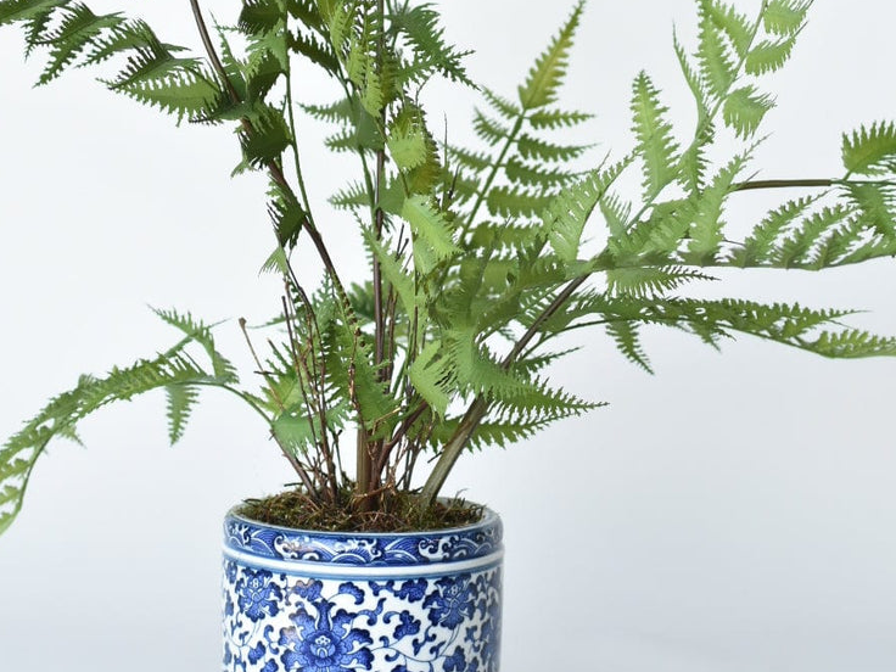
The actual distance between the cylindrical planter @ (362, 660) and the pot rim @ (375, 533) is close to 0.06 m.
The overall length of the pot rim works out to 0.14 m.
